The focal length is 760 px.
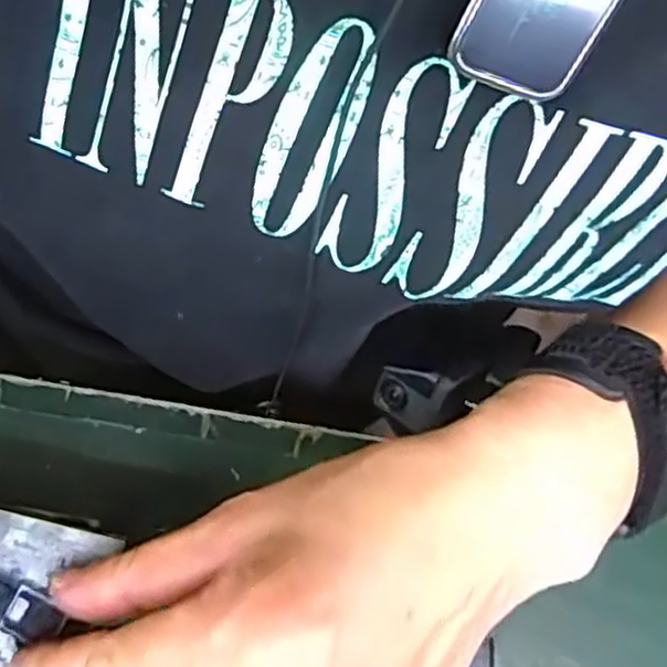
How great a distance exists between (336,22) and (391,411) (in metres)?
0.150

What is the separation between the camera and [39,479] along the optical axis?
0.291 metres

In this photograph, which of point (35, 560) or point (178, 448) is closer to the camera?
point (35, 560)

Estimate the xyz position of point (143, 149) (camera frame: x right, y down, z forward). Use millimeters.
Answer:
(-50, -48, 190)

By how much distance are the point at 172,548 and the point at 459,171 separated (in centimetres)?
12.7

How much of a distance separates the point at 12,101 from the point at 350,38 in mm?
87

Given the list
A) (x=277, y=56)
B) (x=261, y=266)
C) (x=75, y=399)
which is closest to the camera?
(x=277, y=56)

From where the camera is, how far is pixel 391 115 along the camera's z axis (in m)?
0.177

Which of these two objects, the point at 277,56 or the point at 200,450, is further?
the point at 200,450

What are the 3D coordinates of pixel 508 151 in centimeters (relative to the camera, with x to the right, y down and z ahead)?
(4.0, -4.2, 17.8)

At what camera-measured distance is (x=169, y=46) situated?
0.569ft

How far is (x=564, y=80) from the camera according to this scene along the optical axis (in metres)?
0.159

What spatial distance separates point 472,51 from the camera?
0.156 m

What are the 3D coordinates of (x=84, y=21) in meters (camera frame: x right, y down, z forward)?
(-0.059, -0.074, 0.169)

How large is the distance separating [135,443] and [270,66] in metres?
0.177

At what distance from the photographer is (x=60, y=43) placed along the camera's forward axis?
173 mm

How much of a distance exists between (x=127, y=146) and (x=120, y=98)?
0.042 feet

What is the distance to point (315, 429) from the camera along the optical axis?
0.314m

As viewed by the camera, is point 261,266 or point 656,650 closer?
point 261,266

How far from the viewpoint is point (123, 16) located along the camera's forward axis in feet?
0.552

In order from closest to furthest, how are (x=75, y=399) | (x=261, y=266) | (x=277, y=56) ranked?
(x=277, y=56) → (x=261, y=266) → (x=75, y=399)

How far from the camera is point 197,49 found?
17.3 cm

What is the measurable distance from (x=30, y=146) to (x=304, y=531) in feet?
0.406
